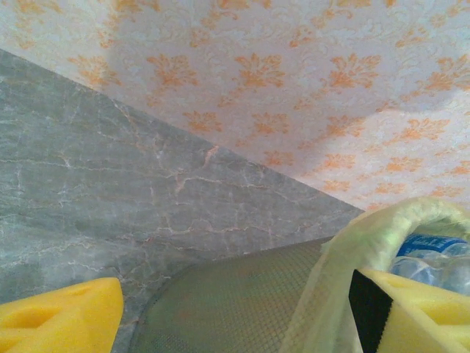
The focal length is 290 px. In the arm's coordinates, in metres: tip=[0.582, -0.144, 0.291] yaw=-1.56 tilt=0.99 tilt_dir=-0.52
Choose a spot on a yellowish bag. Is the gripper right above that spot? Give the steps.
Yellowish bag: at (384, 229)
Where the gripper would land: (79, 284)
Gap right in the image ≈ 0.075 m
Gap up in the image ≈ 0.023 m
Image right, in the arm's axes = (cos(yaw), sin(yaw)) = (cos(-1.56), sin(-1.56)) = (0.011, -1.000)
Image up, in the arm's axes = (-sin(yaw), cos(yaw)) = (1.000, 0.011)
Move = gap right × image right + gap up × image up = 0.075 × (0.011, -1.000) + 0.023 × (1.000, 0.011) = (0.024, -0.075) m
Target = tip + move = (0.582, -0.144) + (0.024, -0.075) = (0.606, -0.219) m
Distance to move = √(0.024² + (-0.075)²) = 0.079 m
Lined up (within 0.02 m)? 0.079 ≥ 0.02, so no
